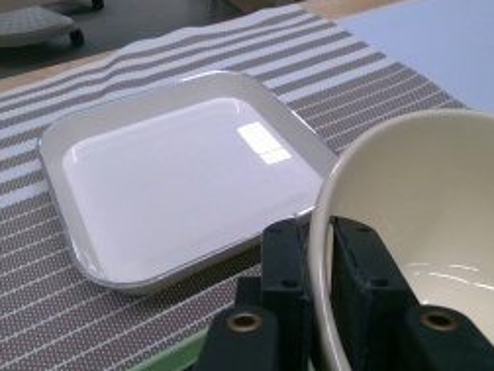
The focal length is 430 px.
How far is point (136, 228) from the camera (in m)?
0.23
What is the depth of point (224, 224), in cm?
23.4
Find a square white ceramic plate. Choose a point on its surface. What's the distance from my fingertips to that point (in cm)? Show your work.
Where the fingertips would meet: pixel (307, 257), depth: about 11.4 cm
Square white ceramic plate: pixel (189, 163), depth: about 26.8 cm
Forward = object depth - fingertip depth = 26.8 - 11.4 = 15.4 cm
Right of the fingertips: about -6.1 cm
Down from the fingertips: about -4.9 cm
Straight-line distance = sqrt(forward^2 + right^2 + down^2) = sqrt(15.4^2 + (-6.1)^2 + (-4.9)^2) = 17.3 cm
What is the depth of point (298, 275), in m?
0.08
